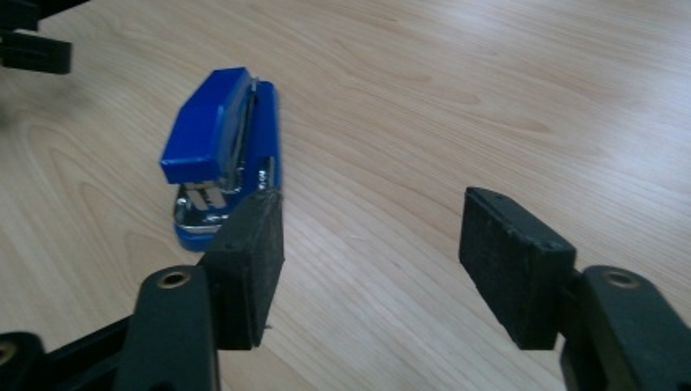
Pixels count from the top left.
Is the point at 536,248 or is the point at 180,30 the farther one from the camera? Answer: The point at 180,30.
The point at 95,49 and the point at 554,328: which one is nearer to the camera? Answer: The point at 554,328.
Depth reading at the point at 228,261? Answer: 0.07 meters.
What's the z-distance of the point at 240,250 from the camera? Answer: 0.07 meters.
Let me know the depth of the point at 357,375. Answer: 0.15 meters.
